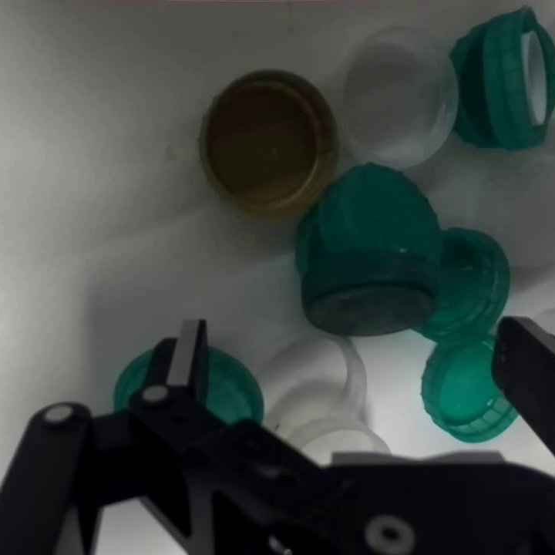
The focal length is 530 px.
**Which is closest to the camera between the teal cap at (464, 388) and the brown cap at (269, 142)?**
The brown cap, I think.

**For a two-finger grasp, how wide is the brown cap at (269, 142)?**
About 4.2 centimetres.

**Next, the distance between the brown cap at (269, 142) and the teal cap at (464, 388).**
Approximately 11.8 centimetres.

